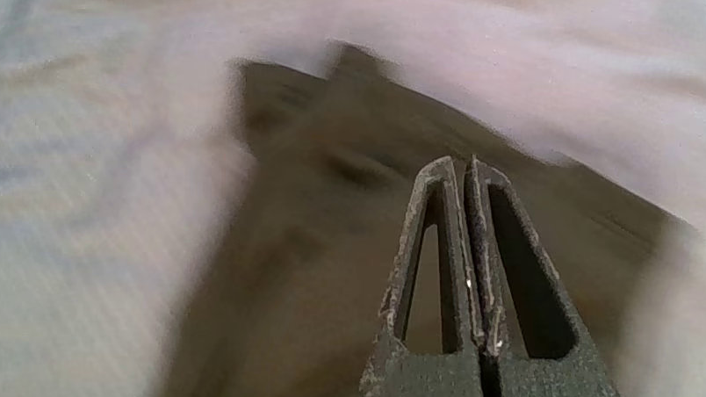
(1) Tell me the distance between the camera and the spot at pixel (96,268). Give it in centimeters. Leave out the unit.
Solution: 34.0
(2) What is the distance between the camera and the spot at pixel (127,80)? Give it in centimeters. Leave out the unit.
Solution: 33.8
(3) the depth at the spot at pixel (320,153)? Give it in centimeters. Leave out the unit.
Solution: 32.7
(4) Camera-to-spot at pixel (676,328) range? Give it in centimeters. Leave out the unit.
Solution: 34.2
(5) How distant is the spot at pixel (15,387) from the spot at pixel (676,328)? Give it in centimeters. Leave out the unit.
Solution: 39.8
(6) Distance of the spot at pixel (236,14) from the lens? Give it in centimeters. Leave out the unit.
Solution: 33.7
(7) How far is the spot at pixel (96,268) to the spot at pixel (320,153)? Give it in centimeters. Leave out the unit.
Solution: 14.5
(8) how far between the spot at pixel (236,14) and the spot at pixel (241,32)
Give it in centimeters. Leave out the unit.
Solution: 1.1
